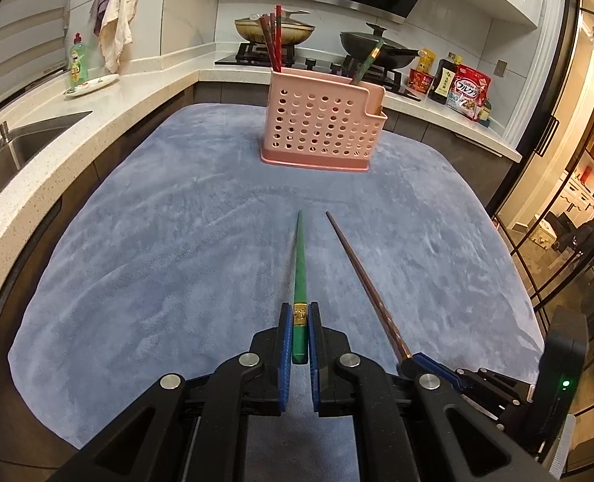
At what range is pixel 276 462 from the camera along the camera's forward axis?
138 mm

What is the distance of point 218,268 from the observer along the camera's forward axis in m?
0.246

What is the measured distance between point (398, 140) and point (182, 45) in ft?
2.819

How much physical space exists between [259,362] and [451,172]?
2.012 ft

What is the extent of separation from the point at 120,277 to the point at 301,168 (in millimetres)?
300

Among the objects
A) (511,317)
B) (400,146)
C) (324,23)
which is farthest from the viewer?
(324,23)

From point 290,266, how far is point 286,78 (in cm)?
24.3

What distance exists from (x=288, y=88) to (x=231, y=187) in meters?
0.157

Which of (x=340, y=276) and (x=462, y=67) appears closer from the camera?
(x=340, y=276)

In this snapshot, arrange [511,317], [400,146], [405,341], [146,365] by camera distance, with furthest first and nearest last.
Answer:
[400,146] > [511,317] > [405,341] > [146,365]

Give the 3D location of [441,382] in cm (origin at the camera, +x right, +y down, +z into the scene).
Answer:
(4.4, 4.4, 6.1)

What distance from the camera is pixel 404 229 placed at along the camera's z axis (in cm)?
34.0

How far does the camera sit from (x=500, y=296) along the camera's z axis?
0.937ft

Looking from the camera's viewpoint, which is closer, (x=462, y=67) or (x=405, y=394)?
(x=405, y=394)

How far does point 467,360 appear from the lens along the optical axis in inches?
8.46

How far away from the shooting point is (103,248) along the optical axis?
0.753 ft

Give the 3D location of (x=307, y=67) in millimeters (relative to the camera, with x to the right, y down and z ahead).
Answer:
(36, -627, 775)

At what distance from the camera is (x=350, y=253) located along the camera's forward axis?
29.1 cm

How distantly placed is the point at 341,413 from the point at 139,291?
21.8 cm

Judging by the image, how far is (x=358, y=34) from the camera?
730 millimetres

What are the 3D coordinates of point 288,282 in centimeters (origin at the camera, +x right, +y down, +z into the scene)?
(-0.8, 4.1, 25.0)

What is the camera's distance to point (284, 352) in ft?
0.287

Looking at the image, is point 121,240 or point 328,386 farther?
point 121,240
